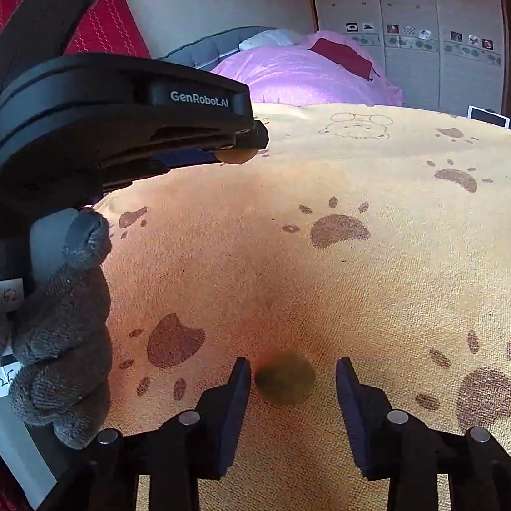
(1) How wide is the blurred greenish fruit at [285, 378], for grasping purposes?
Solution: 1.2 inches.
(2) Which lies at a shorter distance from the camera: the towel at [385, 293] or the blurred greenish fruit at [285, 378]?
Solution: The blurred greenish fruit.
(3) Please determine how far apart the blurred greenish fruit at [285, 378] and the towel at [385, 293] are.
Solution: 3.1 inches.
